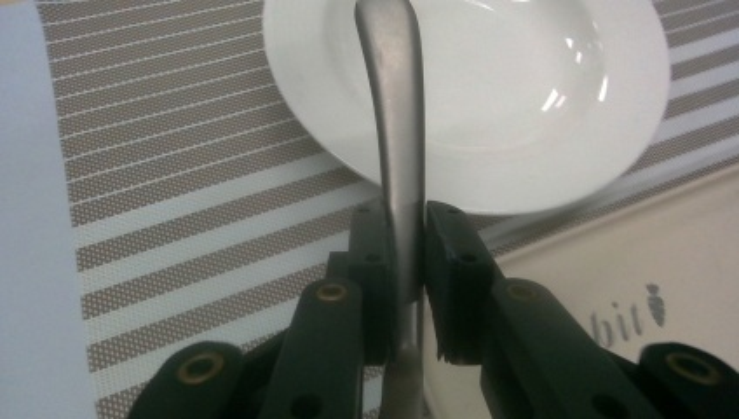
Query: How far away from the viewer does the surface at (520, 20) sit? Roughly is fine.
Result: Approx. 23 cm.
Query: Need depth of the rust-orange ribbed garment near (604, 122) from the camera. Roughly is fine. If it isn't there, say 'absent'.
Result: absent
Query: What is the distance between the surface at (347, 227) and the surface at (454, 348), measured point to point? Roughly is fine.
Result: Approx. 11 cm.
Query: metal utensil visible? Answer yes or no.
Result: Yes.
